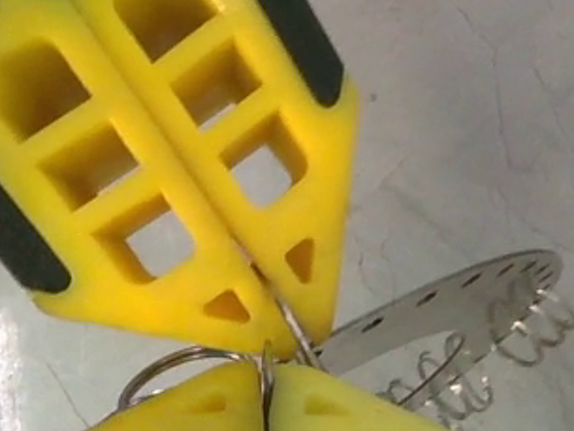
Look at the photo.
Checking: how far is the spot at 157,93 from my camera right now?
3.6 in.
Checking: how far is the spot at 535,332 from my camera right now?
10.7 in.
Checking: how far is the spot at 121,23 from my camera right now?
3.4 in.
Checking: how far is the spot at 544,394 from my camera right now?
10.3 in.
